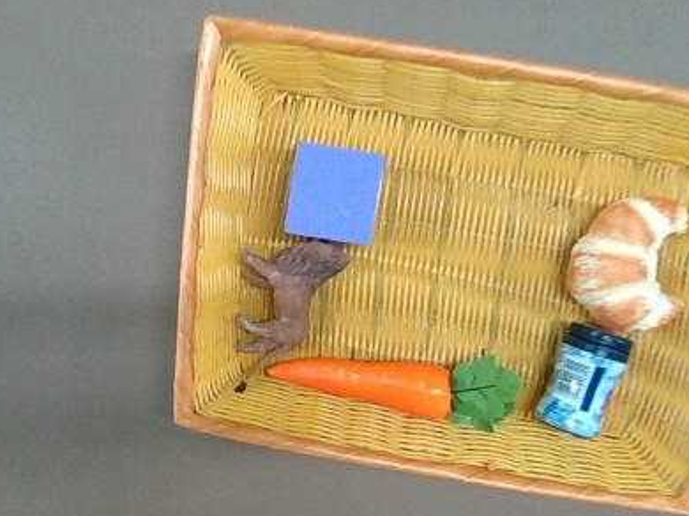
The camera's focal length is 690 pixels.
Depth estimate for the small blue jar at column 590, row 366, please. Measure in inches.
About 19.4 inches.
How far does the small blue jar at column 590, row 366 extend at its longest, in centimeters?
About 7.7 centimeters.
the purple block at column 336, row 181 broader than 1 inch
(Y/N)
Y.
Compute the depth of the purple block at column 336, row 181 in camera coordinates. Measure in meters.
About 0.462 meters.
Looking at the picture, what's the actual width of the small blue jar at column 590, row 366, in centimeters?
About 4.2 centimeters.
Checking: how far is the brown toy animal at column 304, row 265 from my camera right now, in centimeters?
About 50.5 centimeters.
